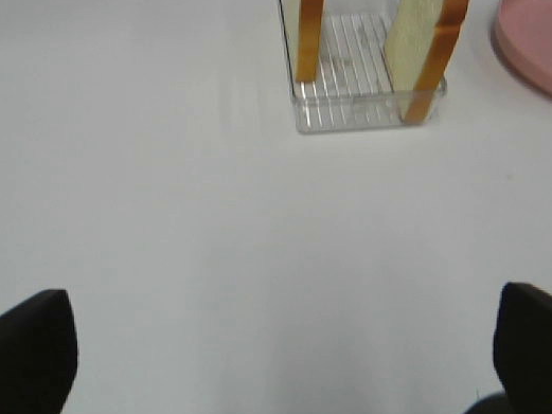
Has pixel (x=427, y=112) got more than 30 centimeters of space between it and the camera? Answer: Yes
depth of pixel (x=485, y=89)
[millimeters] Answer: Roughly 500 millimeters
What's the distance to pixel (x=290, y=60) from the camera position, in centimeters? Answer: Roughly 48.3 centimeters
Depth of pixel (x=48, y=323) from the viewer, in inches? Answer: Roughly 4.3 inches
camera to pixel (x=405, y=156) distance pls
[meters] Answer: Roughly 0.454 meters
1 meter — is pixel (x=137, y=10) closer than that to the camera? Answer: Yes
